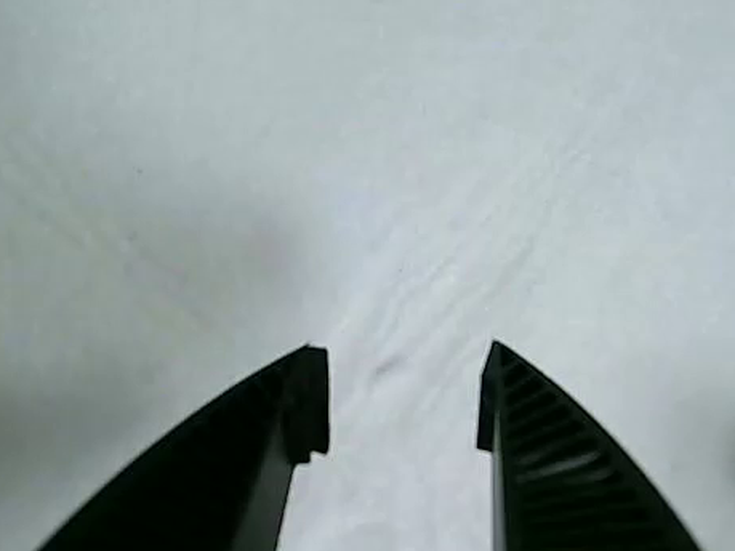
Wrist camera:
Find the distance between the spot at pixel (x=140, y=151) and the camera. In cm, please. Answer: 19.8 cm
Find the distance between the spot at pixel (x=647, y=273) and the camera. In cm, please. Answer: 23.0 cm
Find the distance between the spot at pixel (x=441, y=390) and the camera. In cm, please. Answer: 19.6 cm
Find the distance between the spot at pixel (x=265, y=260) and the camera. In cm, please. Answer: 19.6 cm
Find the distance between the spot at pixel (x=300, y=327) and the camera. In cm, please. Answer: 19.1 cm
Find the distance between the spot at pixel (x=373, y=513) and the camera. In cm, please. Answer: 17.9 cm
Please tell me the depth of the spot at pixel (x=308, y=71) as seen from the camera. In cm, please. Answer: 22.4 cm
